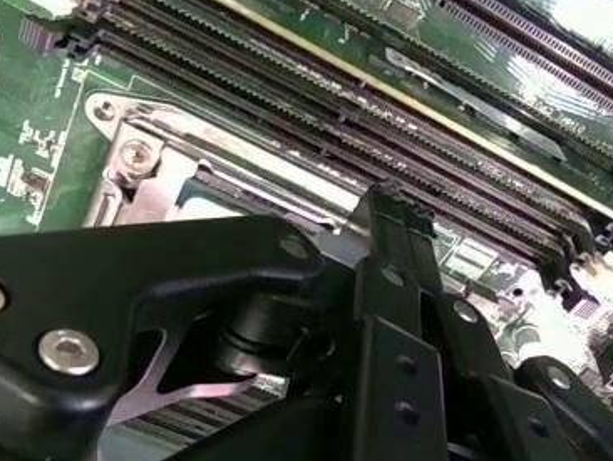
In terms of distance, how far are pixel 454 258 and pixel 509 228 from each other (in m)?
0.02

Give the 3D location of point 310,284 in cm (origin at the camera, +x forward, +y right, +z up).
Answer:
(11.0, 0.1, -0.9)

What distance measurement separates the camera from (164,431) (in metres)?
0.23

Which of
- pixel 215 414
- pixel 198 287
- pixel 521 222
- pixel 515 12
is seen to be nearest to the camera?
pixel 198 287

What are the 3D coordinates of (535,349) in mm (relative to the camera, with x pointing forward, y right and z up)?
(195, 69, -36)

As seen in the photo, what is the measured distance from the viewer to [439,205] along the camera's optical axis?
0.577 ft

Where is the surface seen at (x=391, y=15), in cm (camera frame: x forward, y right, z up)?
(15.5, 2.0, 4.9)

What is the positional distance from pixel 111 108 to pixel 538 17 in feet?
0.34

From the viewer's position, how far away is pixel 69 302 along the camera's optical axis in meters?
0.08

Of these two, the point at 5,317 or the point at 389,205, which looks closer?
the point at 5,317

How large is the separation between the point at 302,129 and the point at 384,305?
0.238 feet

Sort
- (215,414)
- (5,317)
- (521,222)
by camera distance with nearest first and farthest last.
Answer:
1. (5,317)
2. (521,222)
3. (215,414)

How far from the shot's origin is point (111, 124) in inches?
6.82

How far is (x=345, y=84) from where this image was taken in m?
0.16

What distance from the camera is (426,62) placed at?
15.7 cm

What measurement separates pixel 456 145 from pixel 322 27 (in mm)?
48

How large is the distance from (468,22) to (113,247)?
0.305 ft

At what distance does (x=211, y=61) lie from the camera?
160 mm

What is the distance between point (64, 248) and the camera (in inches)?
3.45

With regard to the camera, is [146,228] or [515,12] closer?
[146,228]

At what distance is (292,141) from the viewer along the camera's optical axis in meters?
0.17

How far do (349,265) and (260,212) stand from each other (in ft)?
0.21

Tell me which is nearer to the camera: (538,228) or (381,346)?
(381,346)
